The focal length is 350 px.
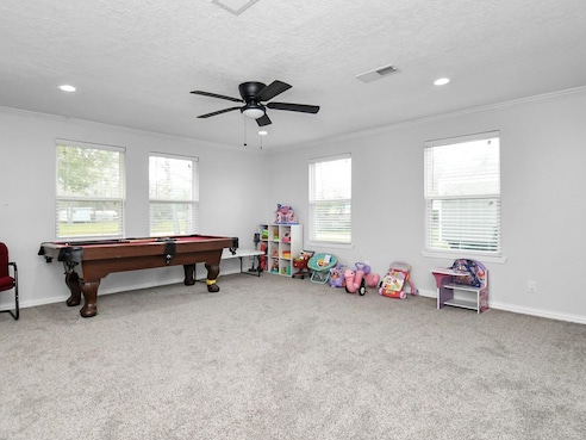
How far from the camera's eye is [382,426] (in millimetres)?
2008

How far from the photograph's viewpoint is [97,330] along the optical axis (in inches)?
134

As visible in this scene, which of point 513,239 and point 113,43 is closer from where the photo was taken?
point 113,43

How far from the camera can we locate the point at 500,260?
4466 mm

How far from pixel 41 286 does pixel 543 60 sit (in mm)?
5967

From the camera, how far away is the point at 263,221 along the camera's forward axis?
23.8ft

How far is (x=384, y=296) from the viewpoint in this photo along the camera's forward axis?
504cm

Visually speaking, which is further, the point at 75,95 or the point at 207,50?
the point at 75,95

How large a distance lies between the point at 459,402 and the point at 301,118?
144 inches

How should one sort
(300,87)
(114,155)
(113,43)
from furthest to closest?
(114,155)
(300,87)
(113,43)

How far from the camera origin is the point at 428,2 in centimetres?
226

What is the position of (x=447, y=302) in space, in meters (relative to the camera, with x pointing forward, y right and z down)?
(4.60, 1.91, 1.02)

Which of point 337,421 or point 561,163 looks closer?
point 337,421

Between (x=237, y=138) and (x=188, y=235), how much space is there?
1850 mm

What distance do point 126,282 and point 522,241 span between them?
5251 millimetres

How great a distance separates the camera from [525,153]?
4.28 m

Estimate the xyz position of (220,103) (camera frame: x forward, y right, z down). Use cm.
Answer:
(407, -85, -137)

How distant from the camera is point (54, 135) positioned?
4.44 metres

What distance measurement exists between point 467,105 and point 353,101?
1427mm

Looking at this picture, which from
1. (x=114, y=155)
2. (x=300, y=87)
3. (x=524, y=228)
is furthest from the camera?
(x=114, y=155)

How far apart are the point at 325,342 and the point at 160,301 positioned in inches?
96.8

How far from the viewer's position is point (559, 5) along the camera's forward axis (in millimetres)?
2351

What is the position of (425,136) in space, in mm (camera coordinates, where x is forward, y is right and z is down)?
(5041, 1820, -1158)
